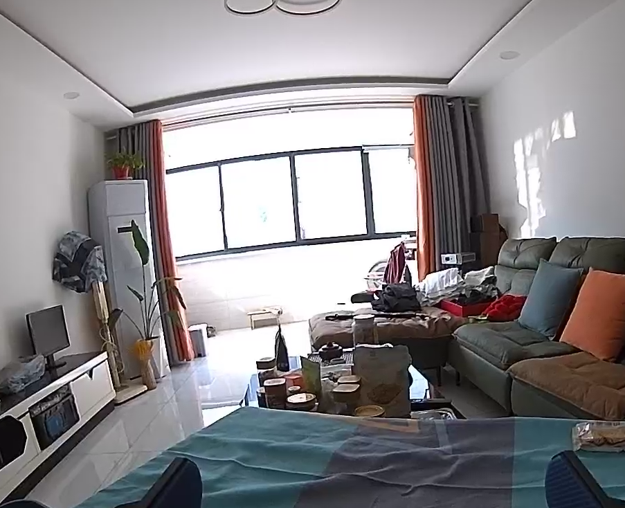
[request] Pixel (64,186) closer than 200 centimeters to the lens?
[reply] No
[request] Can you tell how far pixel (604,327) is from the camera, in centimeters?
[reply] 147 centimeters
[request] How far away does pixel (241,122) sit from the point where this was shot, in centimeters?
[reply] 433 centimeters
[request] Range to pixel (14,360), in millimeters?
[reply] 2110 millimeters
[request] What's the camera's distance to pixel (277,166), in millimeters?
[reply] 5173 millimeters
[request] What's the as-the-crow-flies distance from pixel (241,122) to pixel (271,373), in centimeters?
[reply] 344 centimeters
